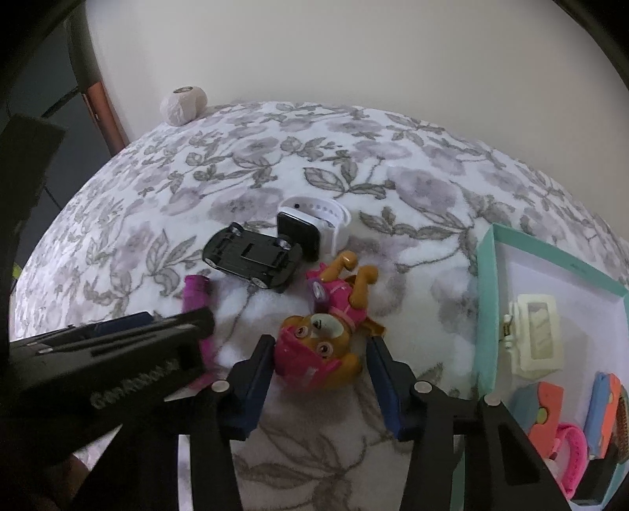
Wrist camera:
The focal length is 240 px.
Give me the direct distance from pixel (486, 257) to pixel (208, 279). (Unit: centimeters) Return JSON. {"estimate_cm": 19.7}
Estimate the true distance between pixel (230, 426) and pixel (299, 221). (Unit: centimeters) Return JSON. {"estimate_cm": 12.2}
Give the 3D distance separating pixel (333, 214) and pixel (181, 211). (Unit: centimeters) Return JSON. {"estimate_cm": 16.1}
Where along the depth axis is pixel (223, 162), counting from the camera in centimeters? Return JSON. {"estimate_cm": 26.2}
Let me know the depth of pixel (299, 221). (Unit: centimeters) Return JSON. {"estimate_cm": 15.1}
